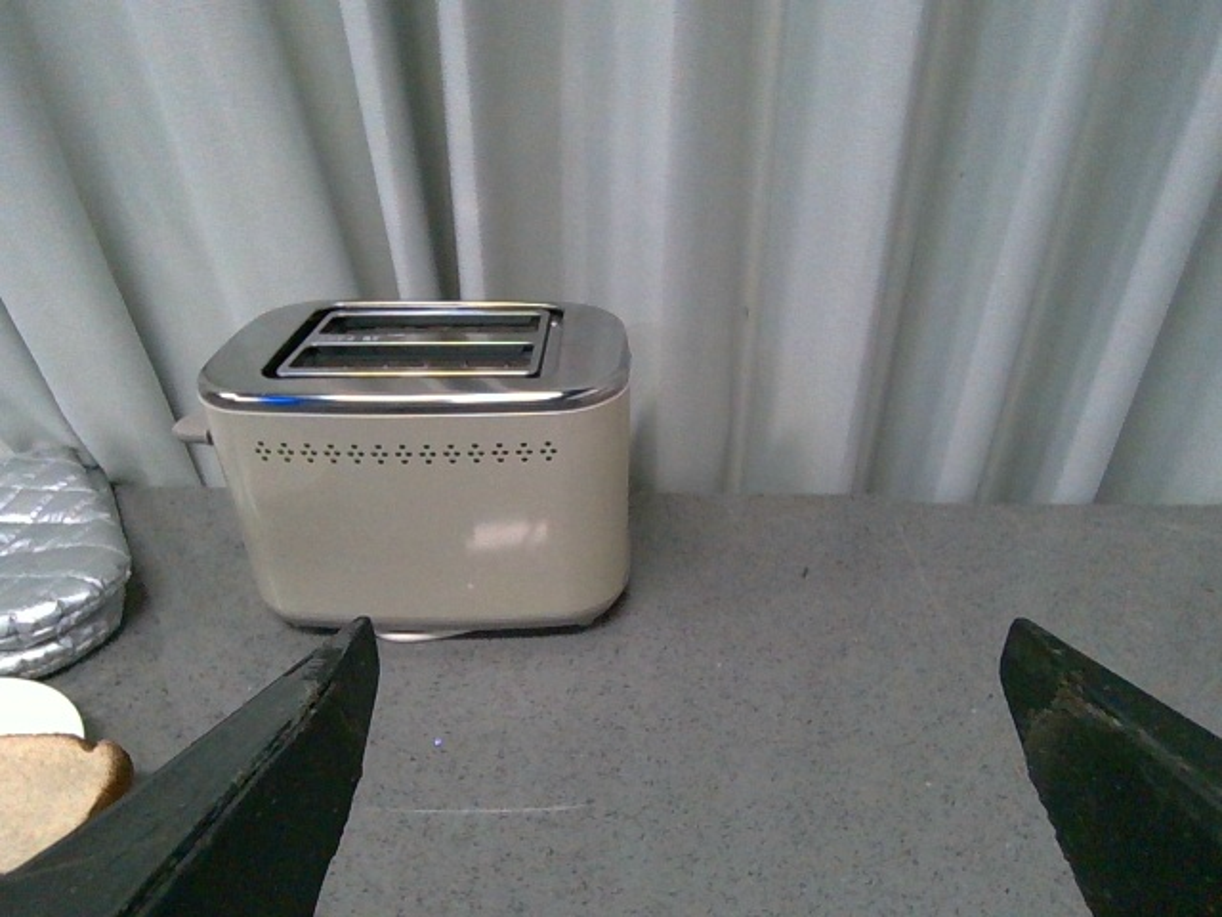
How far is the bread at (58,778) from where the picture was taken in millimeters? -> I'd say 381 millimetres.
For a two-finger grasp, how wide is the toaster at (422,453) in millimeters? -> Somewhere near 234 millimetres.
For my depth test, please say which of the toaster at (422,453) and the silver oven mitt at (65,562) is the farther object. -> That's the silver oven mitt.
